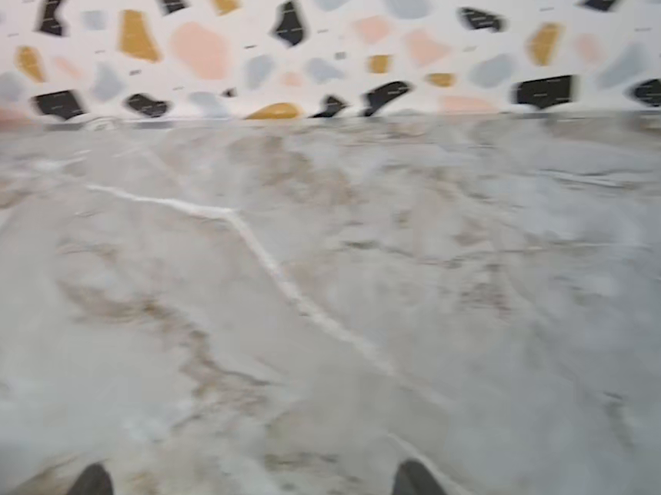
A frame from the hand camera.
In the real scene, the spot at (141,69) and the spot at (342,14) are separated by 8.2 in, point to point.
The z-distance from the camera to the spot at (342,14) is 18.2 in.
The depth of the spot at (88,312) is 14.4 in.
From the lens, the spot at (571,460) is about 12.6 in away.
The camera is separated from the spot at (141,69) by 19.4 in.
